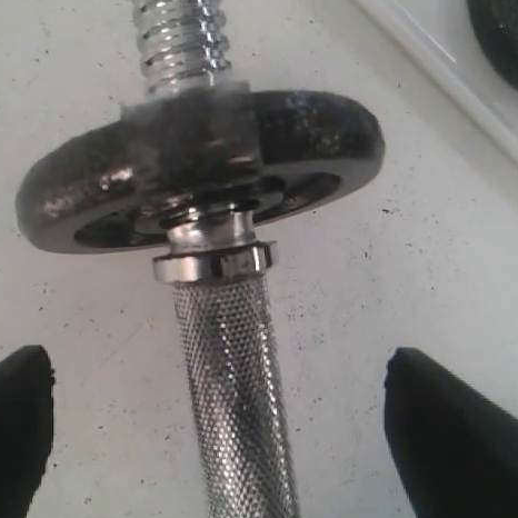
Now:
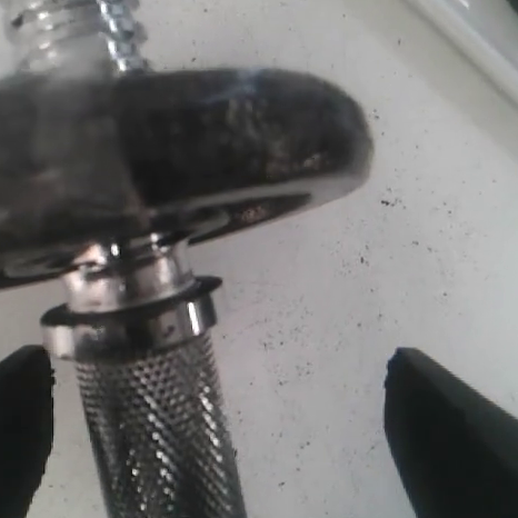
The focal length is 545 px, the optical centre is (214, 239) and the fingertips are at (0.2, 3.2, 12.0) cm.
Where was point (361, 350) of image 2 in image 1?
[364, 328]
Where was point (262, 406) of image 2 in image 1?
[285, 365]
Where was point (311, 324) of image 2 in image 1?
[325, 302]
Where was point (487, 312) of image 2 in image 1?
[466, 306]
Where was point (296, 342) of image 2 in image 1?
[313, 316]
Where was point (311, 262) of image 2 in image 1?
[327, 253]
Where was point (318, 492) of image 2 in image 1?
[326, 440]
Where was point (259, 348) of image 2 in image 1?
[284, 318]
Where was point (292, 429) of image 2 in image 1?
[308, 386]
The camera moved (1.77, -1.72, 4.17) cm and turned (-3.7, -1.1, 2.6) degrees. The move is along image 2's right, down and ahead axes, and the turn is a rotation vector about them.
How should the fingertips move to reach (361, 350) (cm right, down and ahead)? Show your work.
Same point in image 1: (364, 328)
Lens distortion: small
Corrected for the turn = (364, 328) rotated by (3.7, 1.1, -2.6) degrees = (377, 286)
Shift in y = 286 - 350 = -64 px
Pixels from centre = 286 - 239 = 47 px
Depth = (focal length × move down - pixels from centre × move ahead) / shift = (545 × (-1.72) - 47 × 4.17) / (-64) = (-937.4 - 195.99) / (-64) = -1133.39 / (-64) = 17.7 cm
Right of the camera = (x - centre x) × depth / focal length = (361 - 214) × 17.7 / 545 = 4.8 cm
Down from the camera = (y - centre y) × depth / focal length = (350 - 239) × 17.7 / 545 = 3.6 cm
From the fingertips = (right, down, depth) - fingertips = (4.8, 3.6, 17.7) - (0.2, 3.2, 12.0) = (4.6, 0.4, 5.7) cm
If I closed now, would that point be between the fingertips? no
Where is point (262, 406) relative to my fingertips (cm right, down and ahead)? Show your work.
Same point in image 1: (285, 365)
Lens distortion: small
Corrected for the turn = (285, 365) rotated by (3.7, 1.1, -2.6) degrees = (300, 325)
Shift in y = 325 - 406 = -81 px
Pixels from centre = 325 - 239 = 86 px
Depth = (focal length × move down - pixels from centre × move ahead) / shift = (545 × (-1.72) - 86 × 4.17) / (-81) = (-937.4 - 358.62) / (-81) = -1296.02 / (-81) = 16.0 cm
Right of the camera = (x - centre x) × depth / focal length = (262 - 214) × 16.0 / 545 = 1.4 cm
Down from the camera = (y - centre y) × depth / focal length = (406 - 239) × 16.0 / 545 = 4.9 cm
From the fingertips = (right, down, depth) - fingertips = (1.4, 4.9, 16.0) - (0.2, 3.2, 12.0) = (1.2, 1.7, 4.0) cm
If I closed now, would that point be between the fingertips? no
